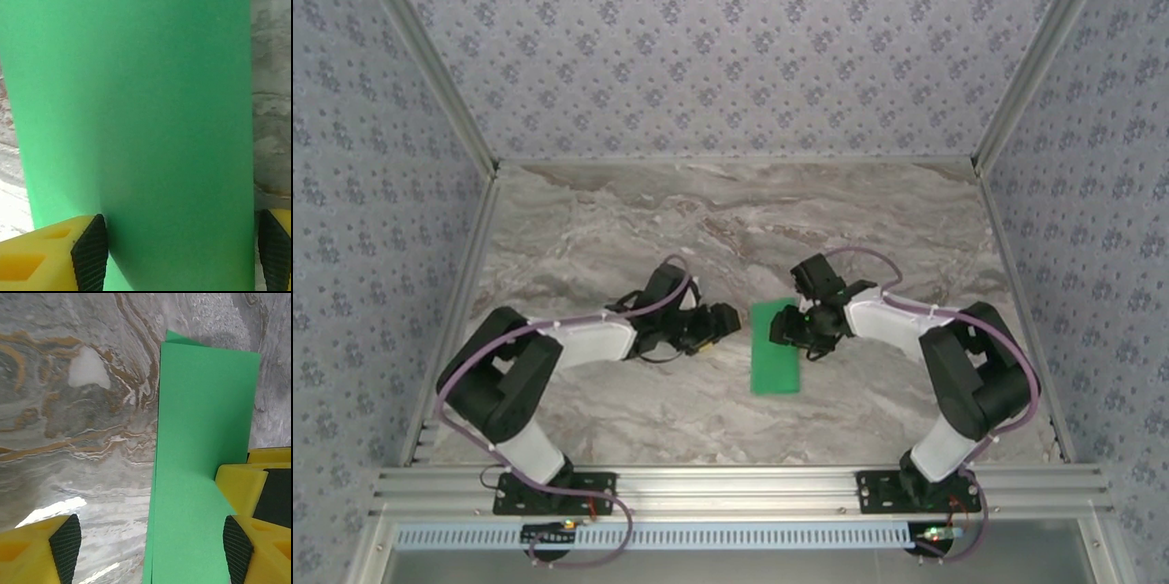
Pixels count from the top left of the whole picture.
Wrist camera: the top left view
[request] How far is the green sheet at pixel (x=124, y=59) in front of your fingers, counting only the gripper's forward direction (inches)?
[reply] 0.5 inches in the pointing direction.
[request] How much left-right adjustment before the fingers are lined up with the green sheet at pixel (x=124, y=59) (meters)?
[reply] Maybe 0.014 meters to the left.
